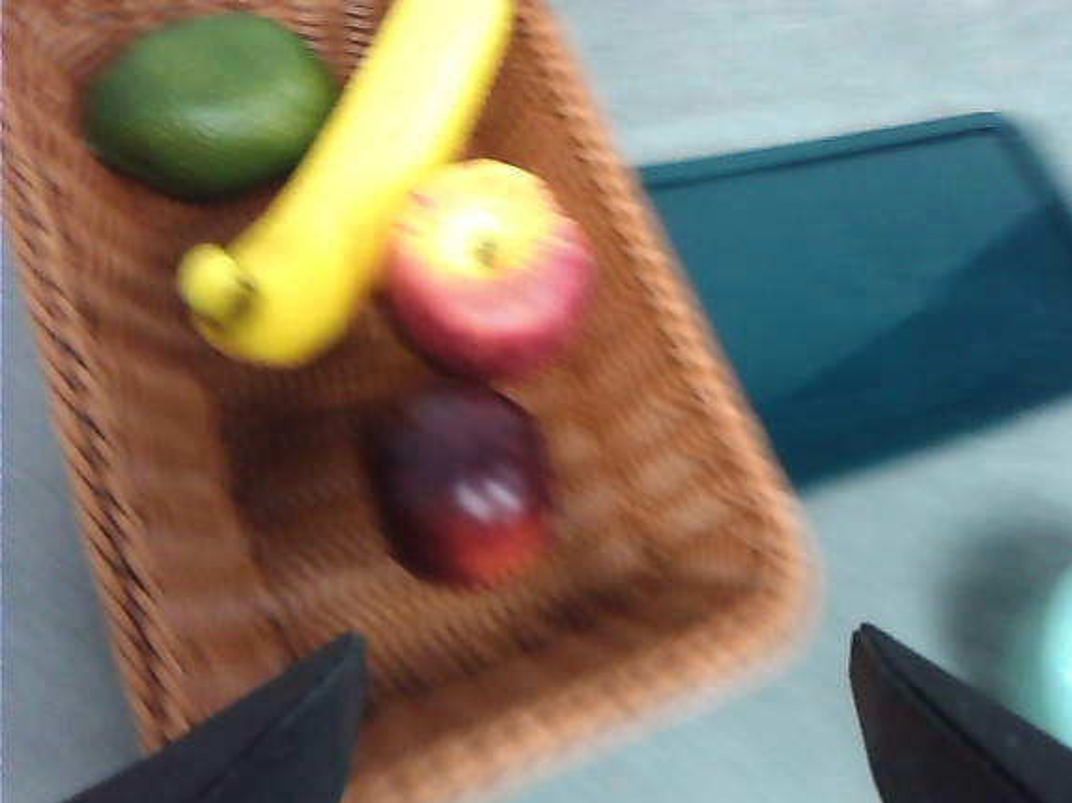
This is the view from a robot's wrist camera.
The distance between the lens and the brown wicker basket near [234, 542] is 0.278 metres.
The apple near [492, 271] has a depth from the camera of 0.272 metres.
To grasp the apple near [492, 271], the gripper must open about 0.067 metres.
